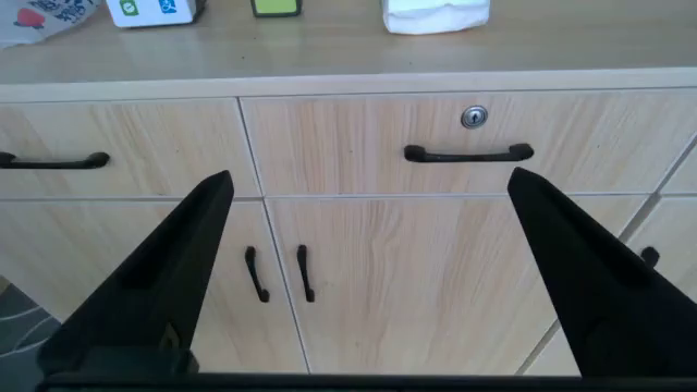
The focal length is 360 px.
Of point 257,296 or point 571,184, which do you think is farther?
point 257,296

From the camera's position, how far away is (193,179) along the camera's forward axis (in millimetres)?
371

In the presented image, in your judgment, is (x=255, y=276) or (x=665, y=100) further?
(x=255, y=276)

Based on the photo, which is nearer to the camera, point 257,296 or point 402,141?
point 402,141

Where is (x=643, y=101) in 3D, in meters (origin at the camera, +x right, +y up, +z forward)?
(0.267, 0.085, 0.317)

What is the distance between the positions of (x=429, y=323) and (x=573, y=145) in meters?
0.36

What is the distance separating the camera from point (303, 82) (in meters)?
0.30

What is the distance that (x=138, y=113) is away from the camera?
1.060ft

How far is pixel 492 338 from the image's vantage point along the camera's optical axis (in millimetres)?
619

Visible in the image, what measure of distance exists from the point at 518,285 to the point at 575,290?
0.48m

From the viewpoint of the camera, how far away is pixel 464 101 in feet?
1.05

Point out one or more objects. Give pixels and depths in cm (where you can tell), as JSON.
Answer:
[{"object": "scanner", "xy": [153, 10]}, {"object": "black handle", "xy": [469, 154], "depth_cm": 35.4}, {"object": "pump bottle", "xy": [276, 5]}, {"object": "tissue pack", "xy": [433, 13]}, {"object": "round lock", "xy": [474, 117], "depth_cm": 32.8}]

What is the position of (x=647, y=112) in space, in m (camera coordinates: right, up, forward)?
(0.278, 0.077, 0.325)

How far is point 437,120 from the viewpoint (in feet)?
1.08

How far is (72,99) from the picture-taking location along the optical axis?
12.58 inches

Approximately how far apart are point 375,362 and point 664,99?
1.940 ft

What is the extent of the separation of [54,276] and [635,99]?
2.410 ft

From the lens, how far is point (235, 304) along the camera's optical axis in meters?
0.54
